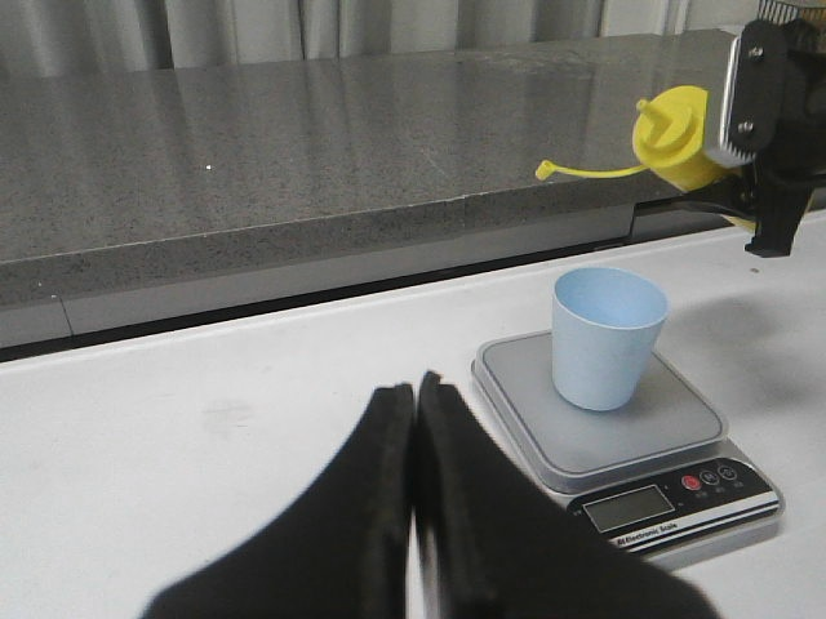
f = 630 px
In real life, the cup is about 0.101 meters long.
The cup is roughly 0.066 meters across.
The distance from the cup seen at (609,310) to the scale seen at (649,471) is 0.113 meters.
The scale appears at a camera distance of 0.423 meters.
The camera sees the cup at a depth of 0.462 meters.
